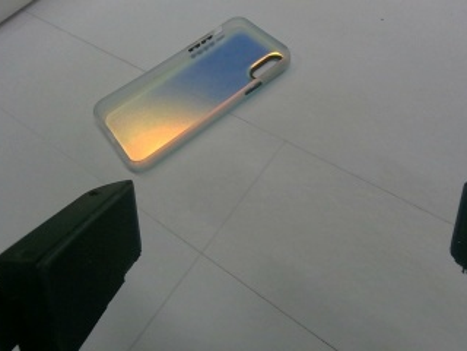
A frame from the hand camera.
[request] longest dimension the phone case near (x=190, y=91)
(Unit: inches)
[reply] Around 6in, longest side.
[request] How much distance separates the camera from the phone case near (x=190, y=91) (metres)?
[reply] Somewhere near 0.25m.
